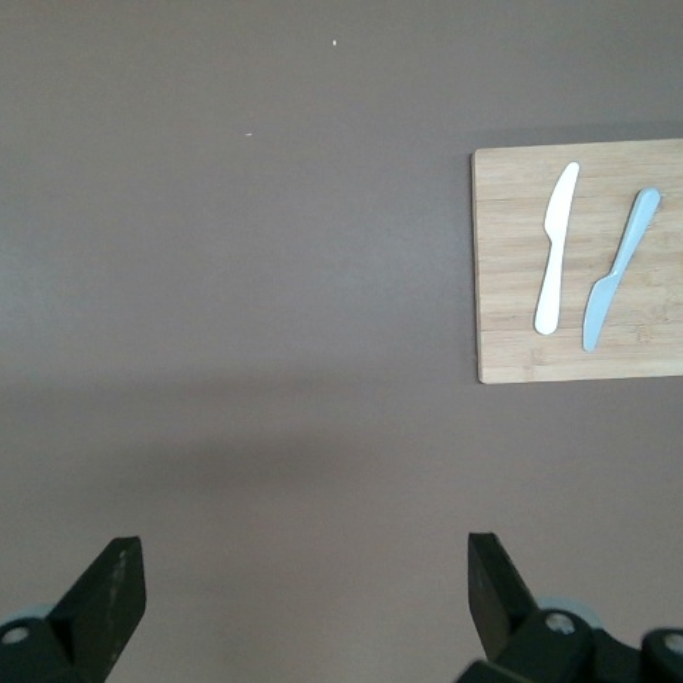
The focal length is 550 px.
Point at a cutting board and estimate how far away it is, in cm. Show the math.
Location: (636, 342)
Endpoints: (630, 142), (641, 378)
Size in the image = sqrt((641 - 630)**2 + (378 - 142)**2) = 236 px
True size ~ 24.0 cm
Depth = focal length * true size / size in the image = 550 * 24.0 / 236 = 55.9 cm
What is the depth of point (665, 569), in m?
0.593
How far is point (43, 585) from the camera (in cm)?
60.8
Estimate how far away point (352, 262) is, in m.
0.574
